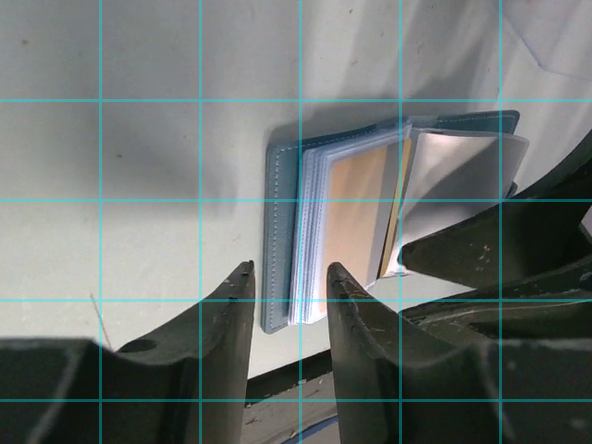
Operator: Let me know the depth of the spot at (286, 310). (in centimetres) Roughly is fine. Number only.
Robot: 21
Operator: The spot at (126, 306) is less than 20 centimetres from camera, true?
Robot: yes
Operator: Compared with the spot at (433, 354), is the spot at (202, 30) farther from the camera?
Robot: yes
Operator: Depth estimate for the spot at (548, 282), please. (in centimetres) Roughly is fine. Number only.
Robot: 14
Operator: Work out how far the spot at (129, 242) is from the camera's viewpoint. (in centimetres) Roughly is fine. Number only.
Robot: 13
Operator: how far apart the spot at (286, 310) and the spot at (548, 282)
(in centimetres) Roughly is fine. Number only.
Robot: 12
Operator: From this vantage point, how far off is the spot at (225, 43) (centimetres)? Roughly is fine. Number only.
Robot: 12
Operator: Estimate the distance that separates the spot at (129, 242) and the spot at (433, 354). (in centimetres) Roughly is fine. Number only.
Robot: 10
